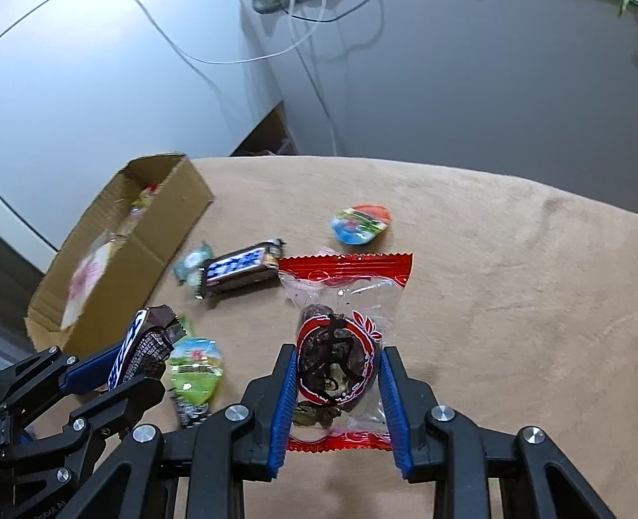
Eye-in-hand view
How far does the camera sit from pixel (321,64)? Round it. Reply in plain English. 24 inches, roughly.
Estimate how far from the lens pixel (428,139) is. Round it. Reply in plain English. I'd say 26 inches.
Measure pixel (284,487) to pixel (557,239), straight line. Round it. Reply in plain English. Just about 10 inches.
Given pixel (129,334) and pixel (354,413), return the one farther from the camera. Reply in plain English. Pixel (129,334), it's more distant.
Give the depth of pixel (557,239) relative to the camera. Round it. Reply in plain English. 7 inches.
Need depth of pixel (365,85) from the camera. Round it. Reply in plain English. The camera is 24 inches from pixel (365,85).
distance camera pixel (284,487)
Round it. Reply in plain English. Close to 6 inches.
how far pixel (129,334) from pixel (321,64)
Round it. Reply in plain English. approx 27 inches
